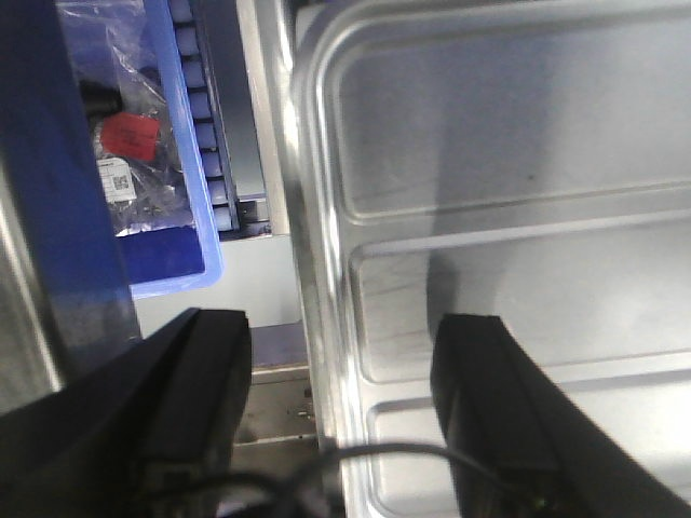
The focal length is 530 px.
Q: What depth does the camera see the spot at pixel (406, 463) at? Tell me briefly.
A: Estimated at 14 centimetres.
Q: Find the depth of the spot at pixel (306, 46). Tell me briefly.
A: 11 centimetres.
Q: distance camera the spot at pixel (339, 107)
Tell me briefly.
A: About 11 centimetres from the camera.
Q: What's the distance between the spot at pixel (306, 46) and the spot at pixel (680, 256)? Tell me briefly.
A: approx 10 centimetres
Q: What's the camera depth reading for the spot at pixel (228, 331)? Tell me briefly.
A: I'd estimate 11 centimetres.
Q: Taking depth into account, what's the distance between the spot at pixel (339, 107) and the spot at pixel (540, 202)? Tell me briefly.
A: Roughly 5 centimetres.
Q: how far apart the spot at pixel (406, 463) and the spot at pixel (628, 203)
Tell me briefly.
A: Best guess: 8 centimetres.
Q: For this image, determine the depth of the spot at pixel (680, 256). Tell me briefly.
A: About 13 centimetres from the camera.
